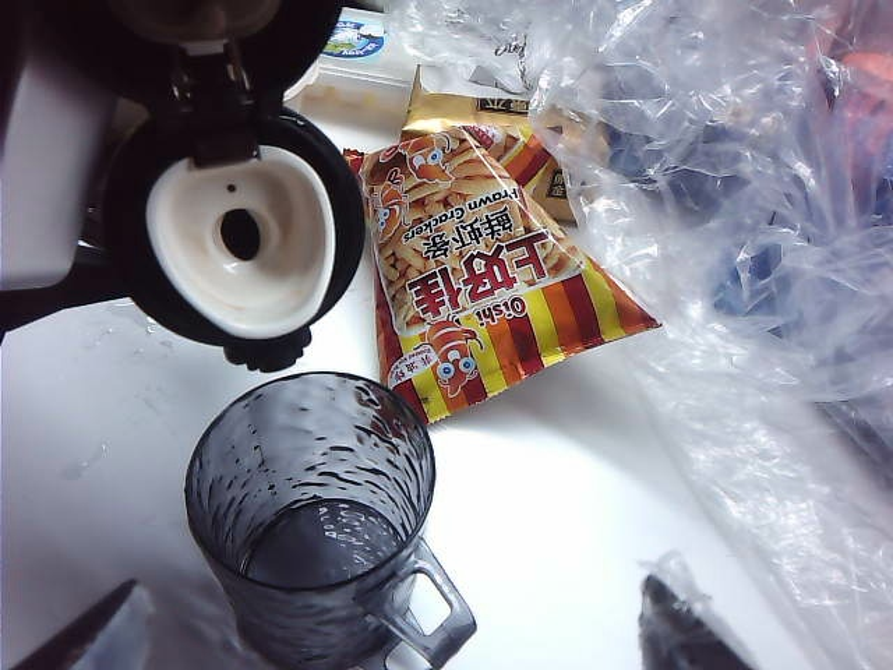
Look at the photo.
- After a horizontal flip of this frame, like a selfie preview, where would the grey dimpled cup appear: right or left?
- right
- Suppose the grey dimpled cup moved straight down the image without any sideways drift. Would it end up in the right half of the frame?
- no
